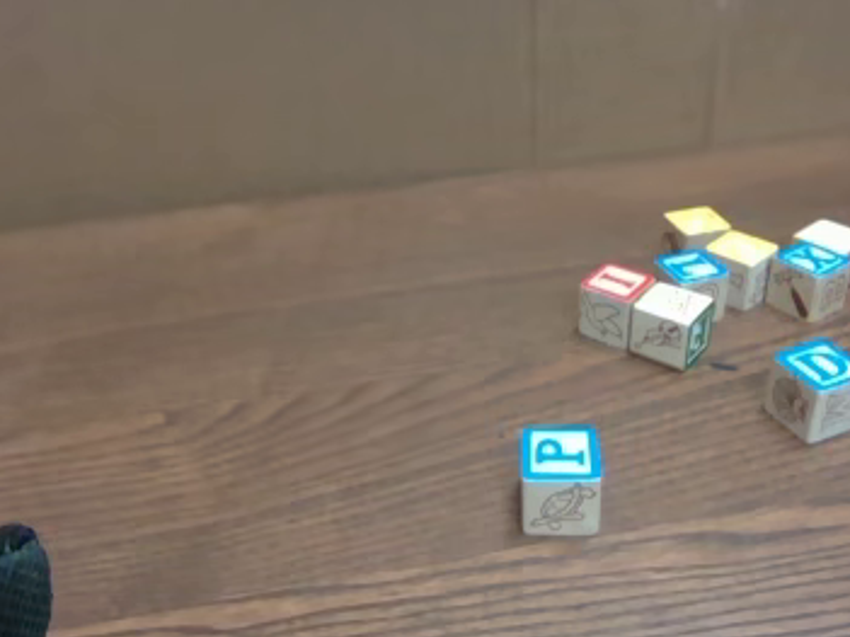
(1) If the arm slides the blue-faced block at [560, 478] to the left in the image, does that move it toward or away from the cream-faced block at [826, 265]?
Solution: Away from
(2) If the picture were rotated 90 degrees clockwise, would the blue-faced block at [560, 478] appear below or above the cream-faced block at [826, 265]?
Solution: Above
